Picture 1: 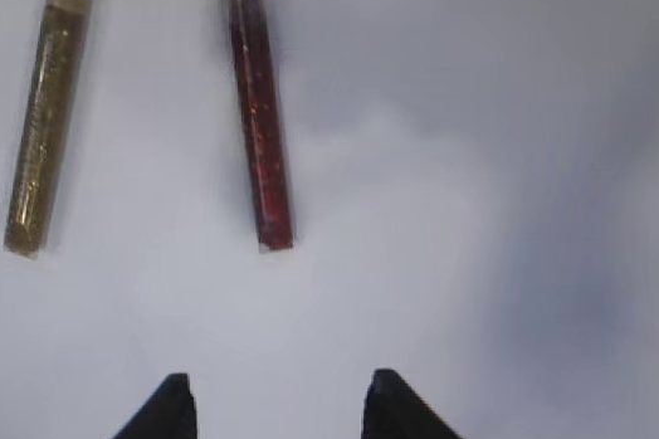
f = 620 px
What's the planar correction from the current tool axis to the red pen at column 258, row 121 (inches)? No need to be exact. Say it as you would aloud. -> left: zero inches and up: one inch
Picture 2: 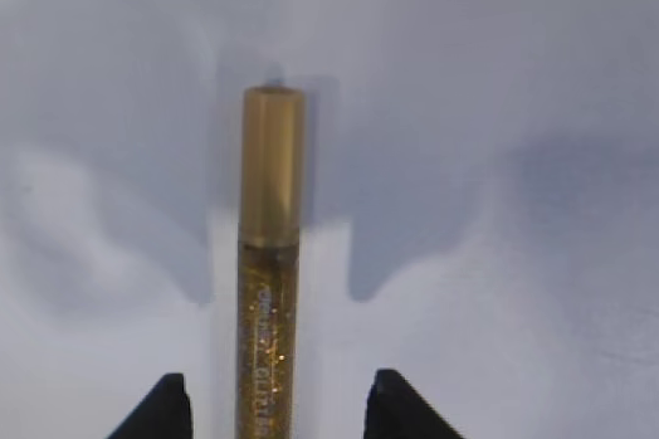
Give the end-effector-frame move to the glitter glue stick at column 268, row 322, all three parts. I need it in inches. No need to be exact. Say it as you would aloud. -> left: zero inches, up: zero inches and forward: one inch
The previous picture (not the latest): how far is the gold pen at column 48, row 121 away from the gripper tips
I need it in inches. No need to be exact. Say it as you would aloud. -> seven inches
